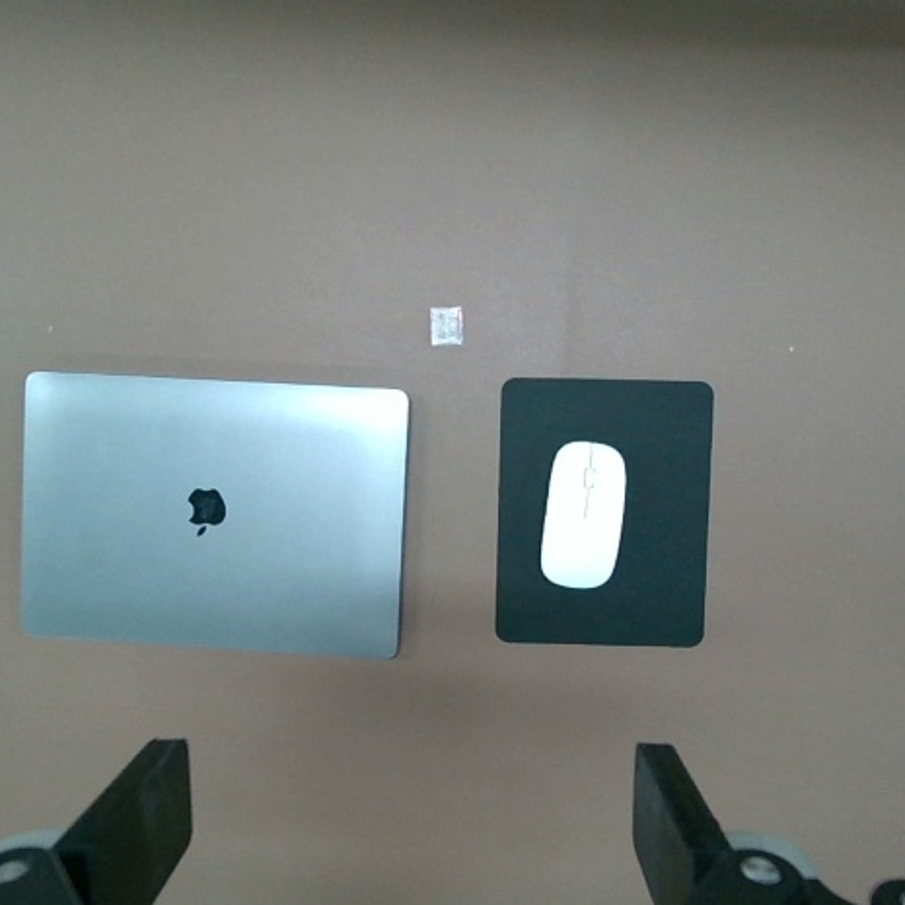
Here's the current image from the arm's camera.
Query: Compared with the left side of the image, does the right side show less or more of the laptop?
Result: less
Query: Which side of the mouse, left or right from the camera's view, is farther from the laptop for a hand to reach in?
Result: right
